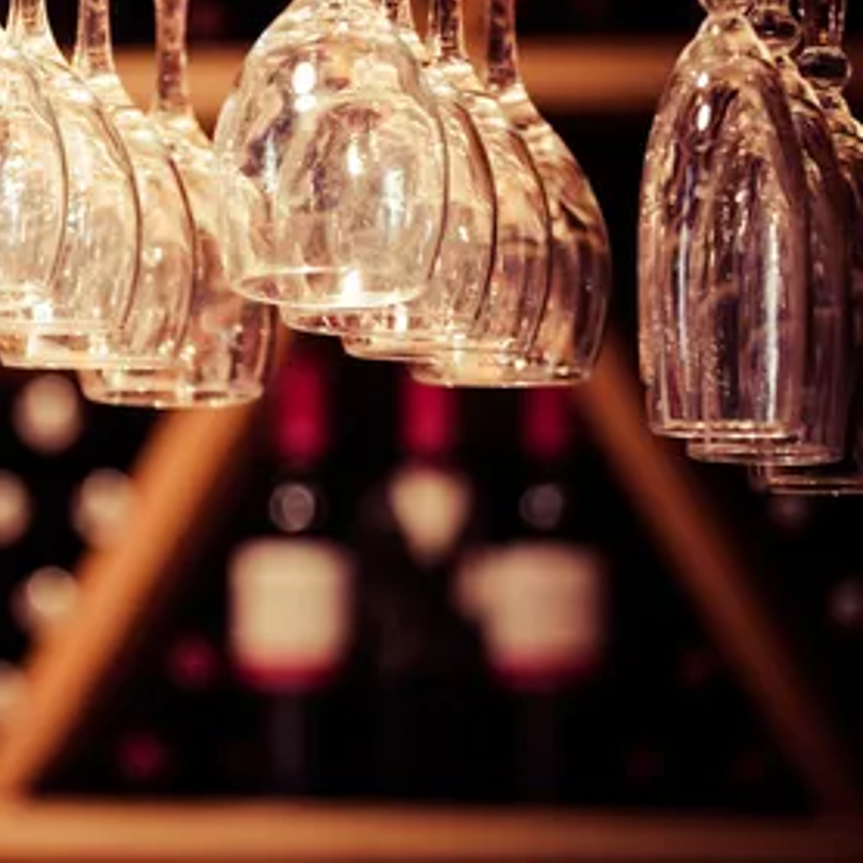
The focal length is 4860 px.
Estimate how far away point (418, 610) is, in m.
3.197
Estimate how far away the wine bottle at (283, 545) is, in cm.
317.7
